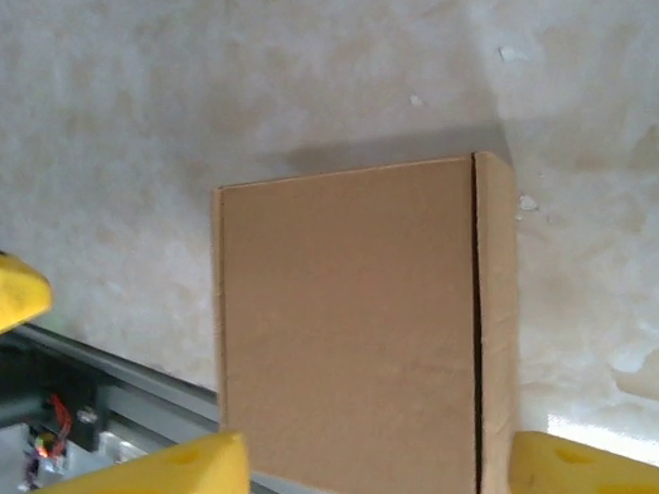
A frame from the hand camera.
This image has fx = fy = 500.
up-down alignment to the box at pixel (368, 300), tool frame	down: 4 centimeters
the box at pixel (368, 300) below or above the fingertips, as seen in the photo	above
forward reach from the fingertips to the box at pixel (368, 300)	13 centimeters
